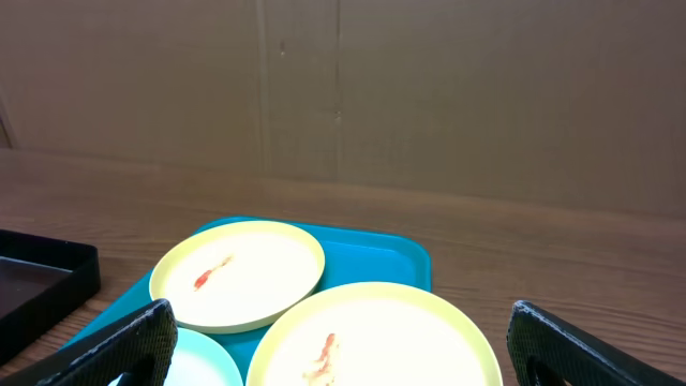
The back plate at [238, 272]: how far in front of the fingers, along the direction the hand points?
25.3 centimetres
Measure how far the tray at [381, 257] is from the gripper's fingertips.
34.2 centimetres
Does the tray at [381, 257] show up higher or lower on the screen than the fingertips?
higher
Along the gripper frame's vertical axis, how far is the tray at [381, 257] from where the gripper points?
18.2 centimetres down
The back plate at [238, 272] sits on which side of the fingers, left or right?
left
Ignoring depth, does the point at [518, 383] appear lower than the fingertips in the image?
yes
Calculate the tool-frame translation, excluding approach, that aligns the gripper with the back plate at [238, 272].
11.9 centimetres left and 18.0 centimetres down
